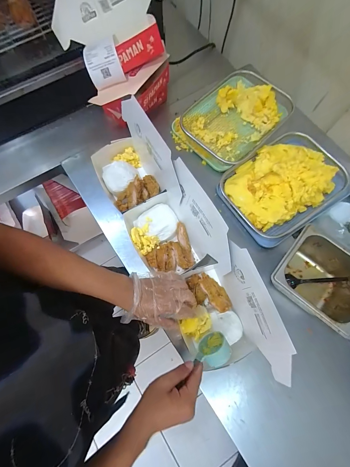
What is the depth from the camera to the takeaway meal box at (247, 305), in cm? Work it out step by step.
Opposite edges: (230, 252), (291, 384)
Physical size parallel to the image plane ≈ 27.9 cm
Apparent size = √((291 - 230)² + (384 - 252)²) = 145 px
Focal length ≈ 220 px
Depth = focal length · physical size / apparent size = 220 · 27.9 / 145 = 42.3 cm
